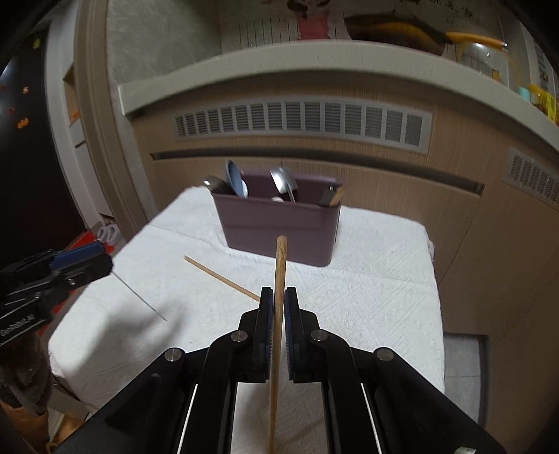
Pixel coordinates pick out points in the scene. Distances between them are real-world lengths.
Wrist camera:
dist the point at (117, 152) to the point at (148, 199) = 22 centimeters
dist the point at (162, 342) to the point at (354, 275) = 28 centimeters
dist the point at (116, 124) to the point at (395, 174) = 76 centimeters
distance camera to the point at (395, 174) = 36 centimeters
